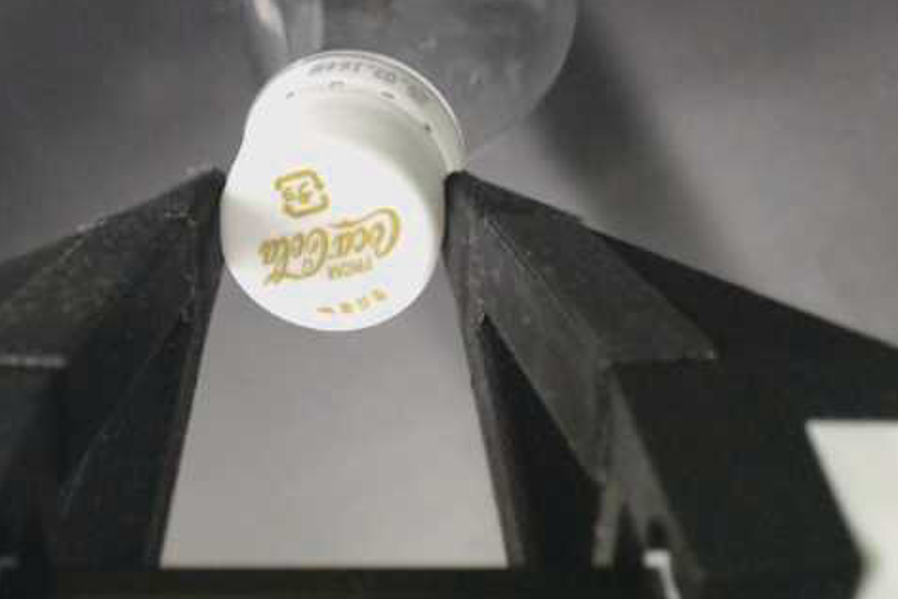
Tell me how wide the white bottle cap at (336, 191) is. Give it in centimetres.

2.8 cm

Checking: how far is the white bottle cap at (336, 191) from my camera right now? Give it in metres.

0.159 m

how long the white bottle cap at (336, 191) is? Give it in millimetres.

40 mm

